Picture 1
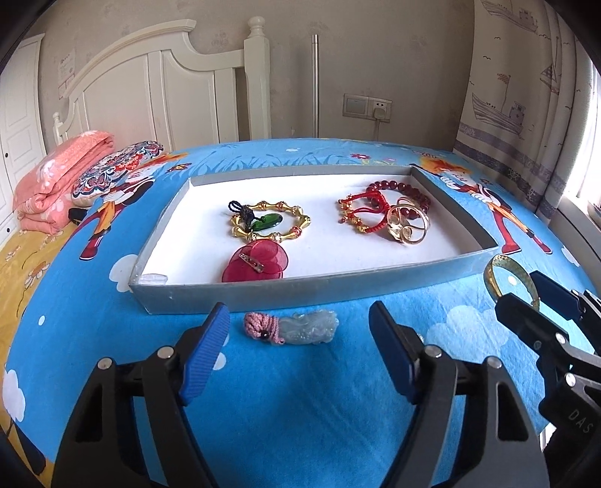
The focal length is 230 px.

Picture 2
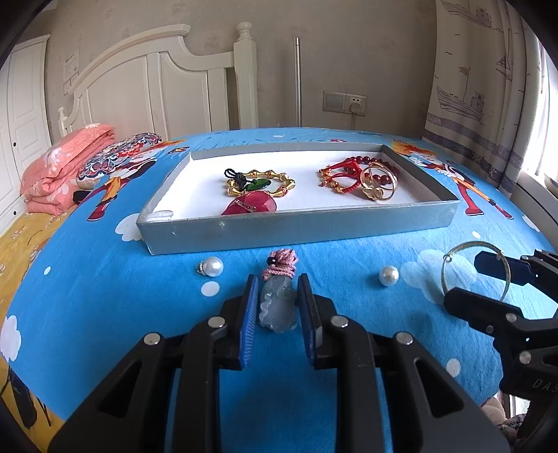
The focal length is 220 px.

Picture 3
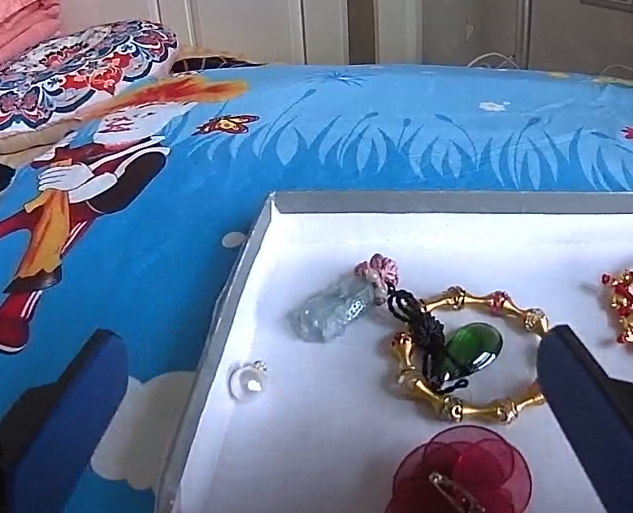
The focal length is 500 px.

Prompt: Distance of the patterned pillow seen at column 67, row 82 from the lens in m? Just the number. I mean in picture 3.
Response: 0.565

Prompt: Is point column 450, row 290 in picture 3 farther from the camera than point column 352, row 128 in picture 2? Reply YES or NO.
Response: NO

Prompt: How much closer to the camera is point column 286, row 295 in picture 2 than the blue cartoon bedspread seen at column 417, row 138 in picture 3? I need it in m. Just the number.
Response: 0.224

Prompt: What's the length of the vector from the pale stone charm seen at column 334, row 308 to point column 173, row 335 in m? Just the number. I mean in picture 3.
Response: 0.075

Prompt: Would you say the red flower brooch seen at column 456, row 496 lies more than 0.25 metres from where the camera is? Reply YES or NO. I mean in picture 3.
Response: NO

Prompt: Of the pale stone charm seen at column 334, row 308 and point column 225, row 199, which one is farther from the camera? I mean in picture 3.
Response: point column 225, row 199

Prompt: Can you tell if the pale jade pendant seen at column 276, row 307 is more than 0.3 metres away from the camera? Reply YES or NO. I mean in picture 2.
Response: NO

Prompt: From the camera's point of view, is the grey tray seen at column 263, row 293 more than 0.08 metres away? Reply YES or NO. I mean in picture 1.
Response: YES

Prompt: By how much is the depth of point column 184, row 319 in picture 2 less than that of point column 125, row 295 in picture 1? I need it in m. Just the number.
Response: 0.038

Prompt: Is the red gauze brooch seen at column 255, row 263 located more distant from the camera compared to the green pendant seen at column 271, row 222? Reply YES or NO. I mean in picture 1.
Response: NO

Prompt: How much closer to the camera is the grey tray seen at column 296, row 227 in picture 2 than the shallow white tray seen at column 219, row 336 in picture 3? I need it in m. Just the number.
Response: 0.028

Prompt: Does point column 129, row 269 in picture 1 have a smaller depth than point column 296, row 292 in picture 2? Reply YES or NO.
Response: NO

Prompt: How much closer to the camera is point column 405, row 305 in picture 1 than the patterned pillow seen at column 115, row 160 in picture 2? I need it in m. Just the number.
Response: 0.358

